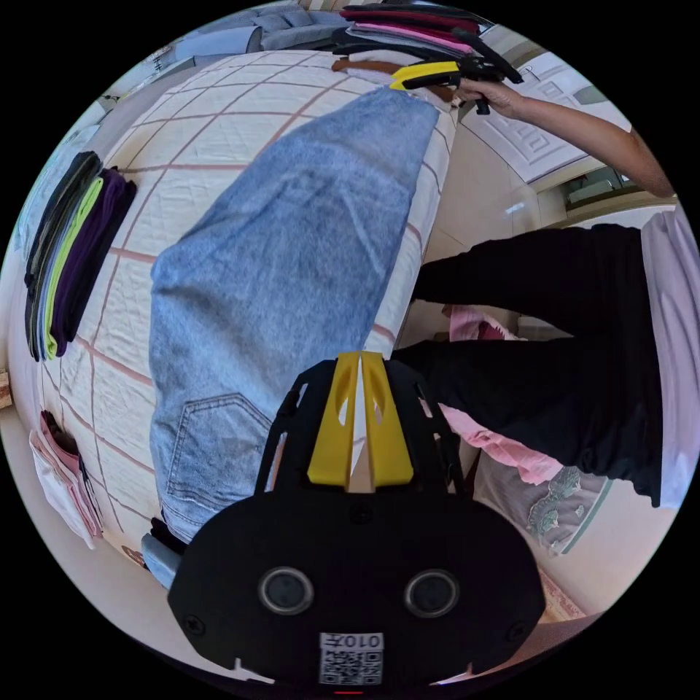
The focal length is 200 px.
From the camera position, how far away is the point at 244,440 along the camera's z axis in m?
0.243

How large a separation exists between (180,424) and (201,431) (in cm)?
3.2

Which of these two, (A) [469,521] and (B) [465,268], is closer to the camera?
(A) [469,521]

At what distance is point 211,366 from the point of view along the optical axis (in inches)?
8.82

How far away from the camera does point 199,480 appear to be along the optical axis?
0.212m

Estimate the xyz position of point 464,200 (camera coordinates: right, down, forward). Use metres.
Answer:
(0.756, -1.051, 1.009)

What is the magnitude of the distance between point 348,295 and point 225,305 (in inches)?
5.99

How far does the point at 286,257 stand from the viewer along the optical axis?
0.228m

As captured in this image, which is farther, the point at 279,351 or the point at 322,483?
the point at 279,351

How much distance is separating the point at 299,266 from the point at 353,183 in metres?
0.153

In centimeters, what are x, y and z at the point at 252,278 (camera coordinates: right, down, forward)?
(-12.1, -9.6, 22.1)

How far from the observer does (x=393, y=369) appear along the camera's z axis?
0.355ft

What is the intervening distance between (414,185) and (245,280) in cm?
29.2

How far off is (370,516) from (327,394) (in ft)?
0.185

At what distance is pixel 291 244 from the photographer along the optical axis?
227 mm

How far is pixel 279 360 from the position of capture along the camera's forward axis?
9.60 inches

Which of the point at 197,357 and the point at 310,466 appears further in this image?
the point at 197,357

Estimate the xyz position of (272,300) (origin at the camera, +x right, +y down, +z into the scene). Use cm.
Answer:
(-9.6, -6.9, 23.2)

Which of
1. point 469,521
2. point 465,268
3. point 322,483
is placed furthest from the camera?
point 465,268

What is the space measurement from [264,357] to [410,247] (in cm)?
28.5

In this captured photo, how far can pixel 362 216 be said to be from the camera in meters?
0.240

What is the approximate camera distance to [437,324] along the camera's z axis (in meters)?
1.022

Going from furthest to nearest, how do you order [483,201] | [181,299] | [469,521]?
[483,201] > [181,299] > [469,521]
